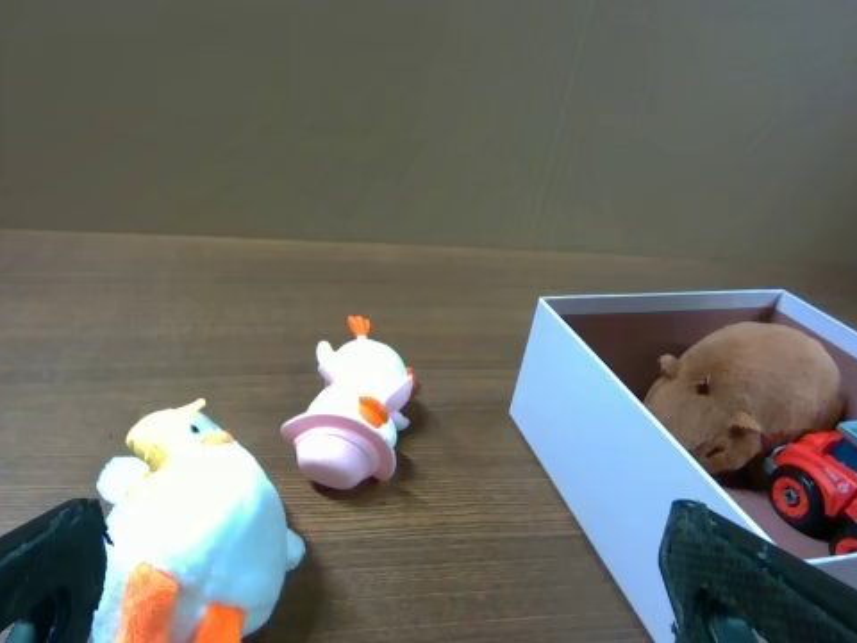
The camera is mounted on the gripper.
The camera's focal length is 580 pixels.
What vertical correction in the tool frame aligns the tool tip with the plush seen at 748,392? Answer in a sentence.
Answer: It's 10.2 centimetres down in the gripper's frame.
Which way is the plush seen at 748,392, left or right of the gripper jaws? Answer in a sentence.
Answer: That's right.
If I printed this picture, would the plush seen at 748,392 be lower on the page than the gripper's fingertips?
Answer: Nope.
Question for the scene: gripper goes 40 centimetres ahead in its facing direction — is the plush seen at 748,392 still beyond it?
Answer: nope
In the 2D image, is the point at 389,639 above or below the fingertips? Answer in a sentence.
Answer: The point at 389,639 appears below the fingertips in the 2D image.
